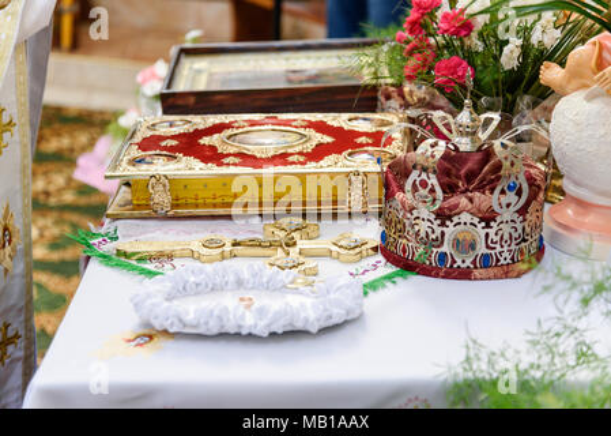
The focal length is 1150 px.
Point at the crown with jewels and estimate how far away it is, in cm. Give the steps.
Position in the image: (464, 203)
Endpoints: (414, 270), (531, 126)
Span in pixels = √((531 − 414)² + (270 − 126)²) = 186 px
Actual span ≈ 21.0 cm
Depth = focal length × actual span ÷ span in pixels = 1150 × 21.0 ÷ 186 = 129.8 cm
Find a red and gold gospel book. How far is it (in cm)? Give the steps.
Position in the image: (253, 162)
Endpoints: (106, 173), (403, 149)
Span in pixels = √((403 − 106)² + (173 − 149)²) = 298 px
Actual span ≈ 38.6 cm
Depth = focal length × actual span ÷ span in pixels = 1150 × 38.6 ÷ 298 = 149.0 cm
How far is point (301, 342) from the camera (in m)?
1.20
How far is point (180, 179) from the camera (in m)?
1.47
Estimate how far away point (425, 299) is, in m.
1.28
